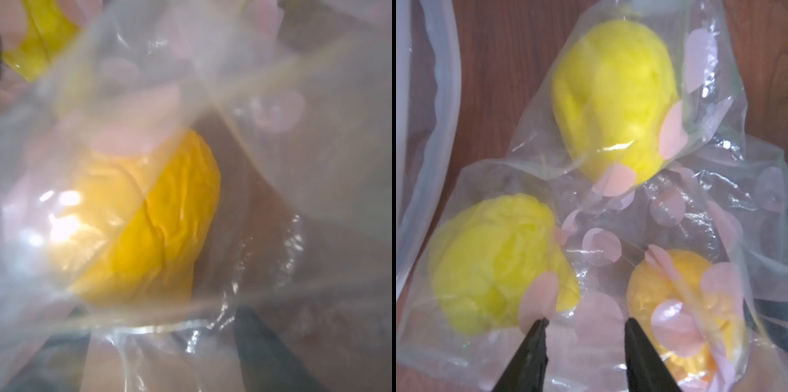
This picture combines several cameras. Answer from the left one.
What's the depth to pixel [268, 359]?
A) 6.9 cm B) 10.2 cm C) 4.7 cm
A)
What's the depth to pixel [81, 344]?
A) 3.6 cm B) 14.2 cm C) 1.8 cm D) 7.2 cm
D)
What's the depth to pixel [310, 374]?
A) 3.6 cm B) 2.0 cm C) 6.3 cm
C)
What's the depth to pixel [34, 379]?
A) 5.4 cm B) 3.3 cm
A)
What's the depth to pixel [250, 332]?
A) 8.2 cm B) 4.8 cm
A)
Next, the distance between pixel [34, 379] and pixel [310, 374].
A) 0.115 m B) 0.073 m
B)
